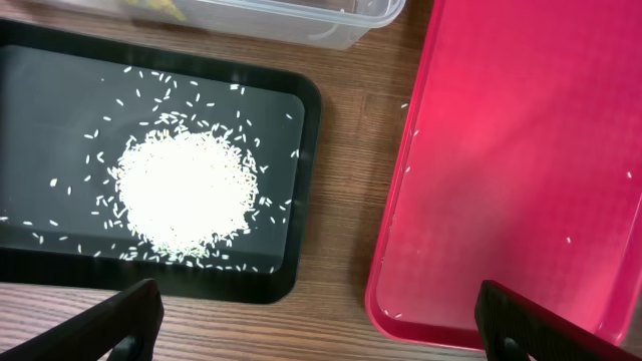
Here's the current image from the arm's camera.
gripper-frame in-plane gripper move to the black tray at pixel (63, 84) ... Left 20.7 cm and up 2.8 cm.
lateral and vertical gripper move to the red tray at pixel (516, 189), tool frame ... Right 19.7 cm and down 7.8 cm.
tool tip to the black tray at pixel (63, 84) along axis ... 19.6 cm.
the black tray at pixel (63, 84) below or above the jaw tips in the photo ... Above.
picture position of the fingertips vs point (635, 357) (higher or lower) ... Higher.
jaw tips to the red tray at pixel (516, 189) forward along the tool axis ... 22.0 cm.
